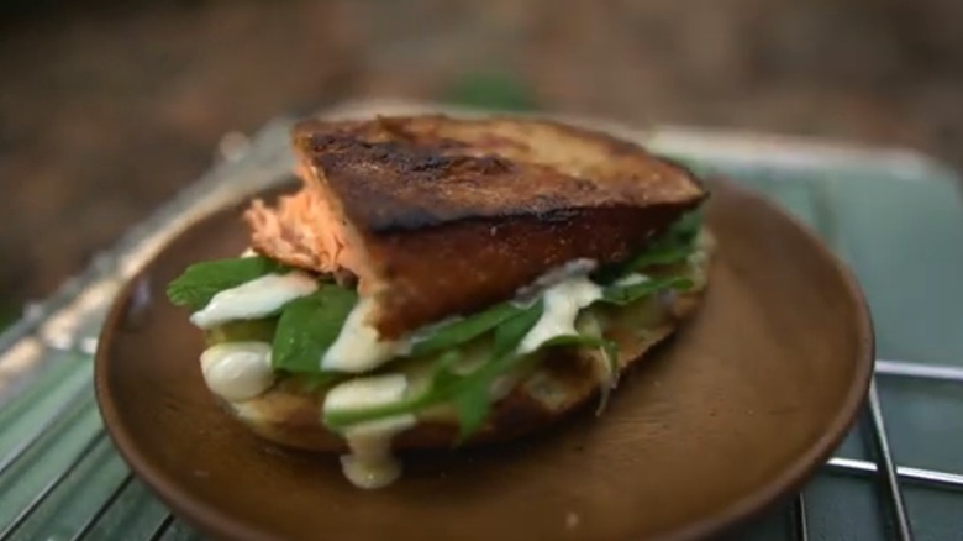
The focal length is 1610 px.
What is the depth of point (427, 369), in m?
0.379
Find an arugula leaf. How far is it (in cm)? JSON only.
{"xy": [454, 383], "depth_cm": 37.2}
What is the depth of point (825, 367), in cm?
40.3
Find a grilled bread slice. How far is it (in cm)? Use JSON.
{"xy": [521, 393], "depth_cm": 38.2}
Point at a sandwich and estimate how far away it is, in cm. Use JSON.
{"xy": [446, 285], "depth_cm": 37.7}
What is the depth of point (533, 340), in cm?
38.3
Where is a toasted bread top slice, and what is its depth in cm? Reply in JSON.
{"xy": [462, 209], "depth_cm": 38.7}
